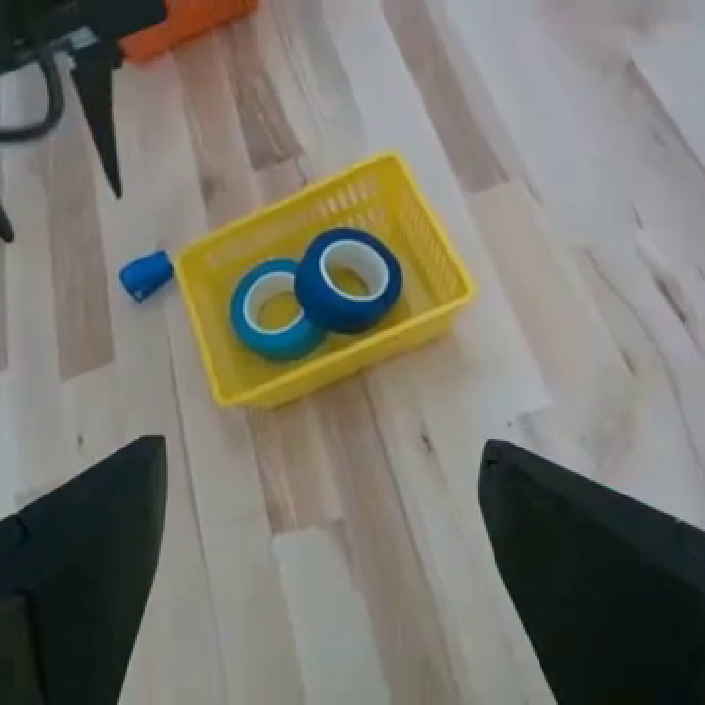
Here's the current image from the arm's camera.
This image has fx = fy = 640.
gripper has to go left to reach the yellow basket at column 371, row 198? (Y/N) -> N.
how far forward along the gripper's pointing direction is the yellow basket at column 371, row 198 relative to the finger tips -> Something like 31.4 centimeters.
